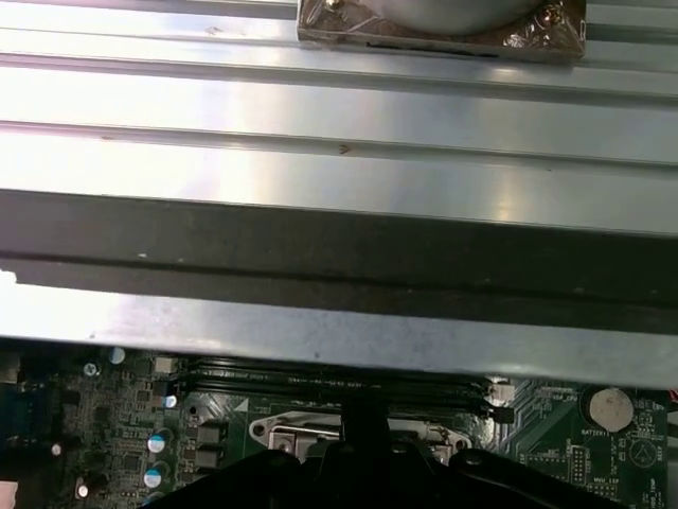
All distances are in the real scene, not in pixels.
Can you estimate how far the spot at pixel (631,215) is from the spot at pixel (564,469)? A rough figure will do. Spell it out.

Fourteen centimetres

Can you estimate how far the spot at pixel (433,57) is from the spot at pixel (555,446)? A rough figure will do. Spell it out.

Twenty-one centimetres

Can you estimate how far the spot at pixel (214,432) is from the spot at pixel (622,74)? A rough figure will do. Spell it out.

Twenty-nine centimetres

